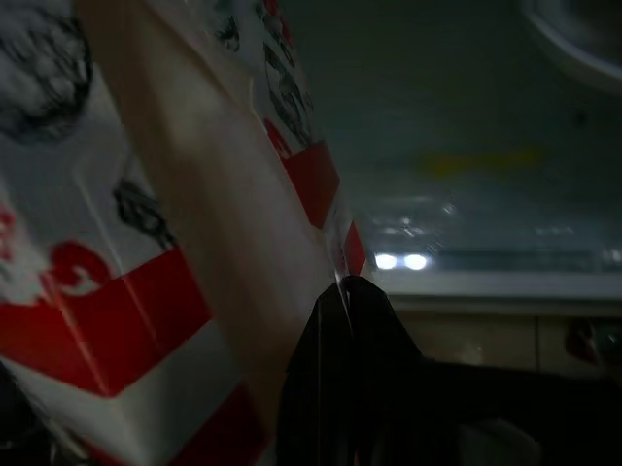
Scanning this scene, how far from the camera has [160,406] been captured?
0.083m

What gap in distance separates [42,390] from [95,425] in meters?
0.025

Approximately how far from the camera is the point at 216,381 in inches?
3.56

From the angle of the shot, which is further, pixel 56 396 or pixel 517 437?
pixel 56 396

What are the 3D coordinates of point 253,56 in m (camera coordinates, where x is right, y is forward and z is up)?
(-0.018, 0.121, 0.053)

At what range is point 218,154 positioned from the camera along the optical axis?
0.100 metres

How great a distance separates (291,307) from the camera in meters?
0.106

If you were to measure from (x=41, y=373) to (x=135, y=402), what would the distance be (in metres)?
0.032

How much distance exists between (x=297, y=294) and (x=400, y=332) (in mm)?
38

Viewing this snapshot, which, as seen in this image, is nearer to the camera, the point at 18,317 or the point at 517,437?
the point at 517,437

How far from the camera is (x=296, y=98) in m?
0.141

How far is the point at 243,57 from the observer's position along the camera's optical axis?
0.116 m

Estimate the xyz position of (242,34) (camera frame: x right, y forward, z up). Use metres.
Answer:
(-0.021, 0.119, 0.059)

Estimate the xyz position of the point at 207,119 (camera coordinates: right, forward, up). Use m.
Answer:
(-0.026, 0.099, 0.027)

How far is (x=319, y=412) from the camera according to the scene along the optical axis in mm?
64

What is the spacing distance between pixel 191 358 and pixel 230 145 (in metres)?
0.053

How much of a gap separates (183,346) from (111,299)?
0.019 m

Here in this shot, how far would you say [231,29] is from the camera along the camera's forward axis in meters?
0.114

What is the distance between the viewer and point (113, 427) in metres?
0.082

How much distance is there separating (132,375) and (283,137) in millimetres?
77
